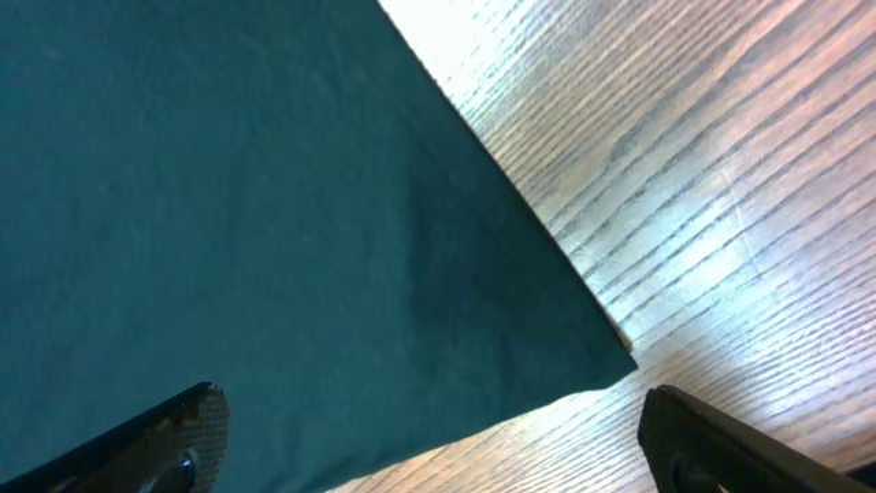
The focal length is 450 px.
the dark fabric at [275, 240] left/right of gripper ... left
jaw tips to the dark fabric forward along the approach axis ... 12.4cm
